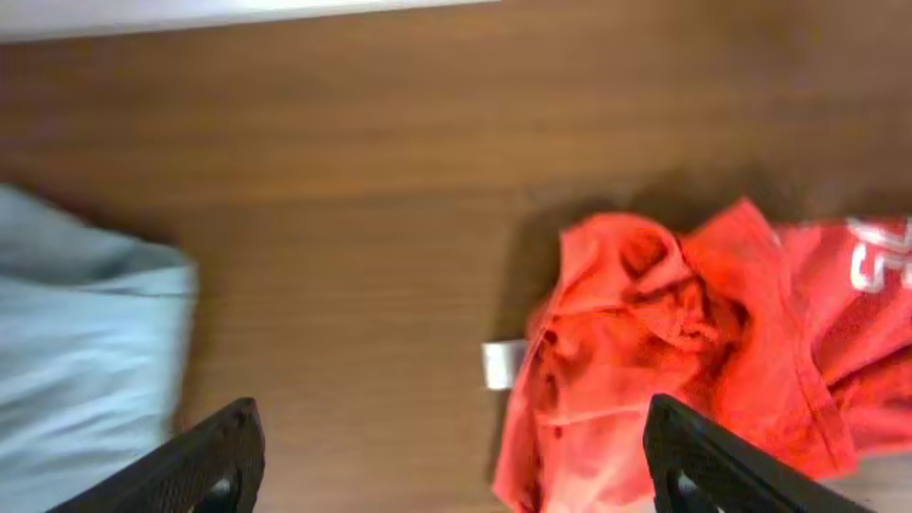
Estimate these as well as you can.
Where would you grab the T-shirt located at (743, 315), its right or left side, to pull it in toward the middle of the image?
Left
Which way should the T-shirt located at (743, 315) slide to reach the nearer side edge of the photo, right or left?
Right
